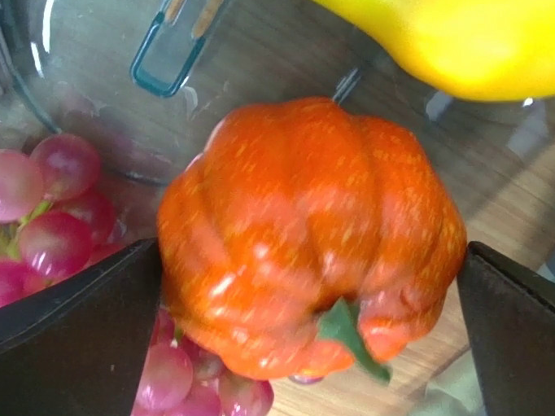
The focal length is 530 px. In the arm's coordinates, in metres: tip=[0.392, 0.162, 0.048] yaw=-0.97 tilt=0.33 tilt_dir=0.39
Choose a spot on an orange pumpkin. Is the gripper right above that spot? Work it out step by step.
Orange pumpkin: at (312, 232)
Spot straight below the gripper: (306, 251)
Gap right in the image ~ 0.001 m
Gap up in the image ~ 0.026 m
Image right, in the arm's axes = (cos(yaw), sin(yaw)) = (cos(-0.97), sin(-0.97)) = (0.565, -0.825)
Image up, in the arm's axes = (-sin(yaw), cos(yaw)) = (0.825, 0.565)
Move = gap right * image right + gap up * image up = 0.001 * (0.565, -0.825) + 0.026 * (0.825, 0.565) = (0.022, 0.014) m
Goal = tip + move = (0.392, 0.162) + (0.022, 0.014) = (0.414, 0.176) m
Length of the move = sqrt(0.022**2 + 0.014**2) = 0.026 m
Lined up (within 0.02 m)? 0.026 >= 0.02, so no
